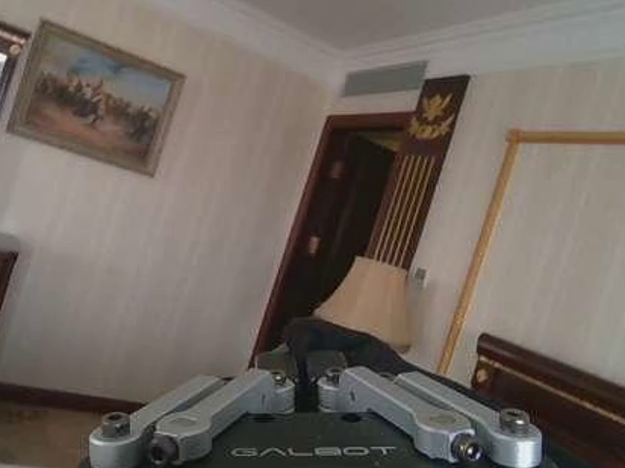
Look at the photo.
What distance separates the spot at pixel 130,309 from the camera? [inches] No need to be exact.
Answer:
Approximately 131 in
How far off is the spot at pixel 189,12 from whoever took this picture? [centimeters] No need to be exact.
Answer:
Approximately 323 cm
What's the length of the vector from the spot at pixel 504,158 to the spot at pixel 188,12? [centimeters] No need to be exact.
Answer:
Approximately 188 cm
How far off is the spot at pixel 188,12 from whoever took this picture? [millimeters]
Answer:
Approximately 3229 mm
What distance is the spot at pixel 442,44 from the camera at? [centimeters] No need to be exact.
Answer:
Approximately 296 cm
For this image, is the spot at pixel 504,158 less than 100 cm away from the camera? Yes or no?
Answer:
No
